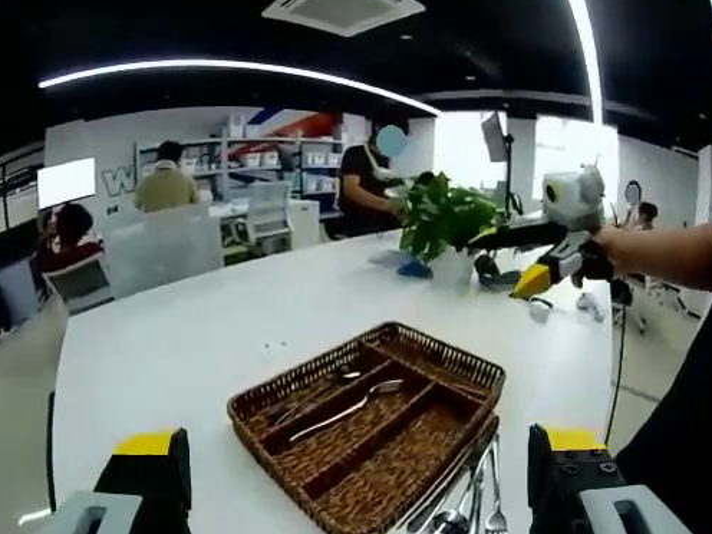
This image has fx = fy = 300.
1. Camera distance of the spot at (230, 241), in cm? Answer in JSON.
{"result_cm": 307.8}
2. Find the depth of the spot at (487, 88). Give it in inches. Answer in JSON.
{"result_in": 169.4}
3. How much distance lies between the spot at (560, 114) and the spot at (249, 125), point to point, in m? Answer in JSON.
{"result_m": 5.647}
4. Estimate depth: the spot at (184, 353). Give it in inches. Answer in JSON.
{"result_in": 20.3}
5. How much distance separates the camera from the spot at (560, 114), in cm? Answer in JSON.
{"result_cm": 385.7}
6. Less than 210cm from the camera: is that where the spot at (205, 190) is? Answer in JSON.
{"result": false}
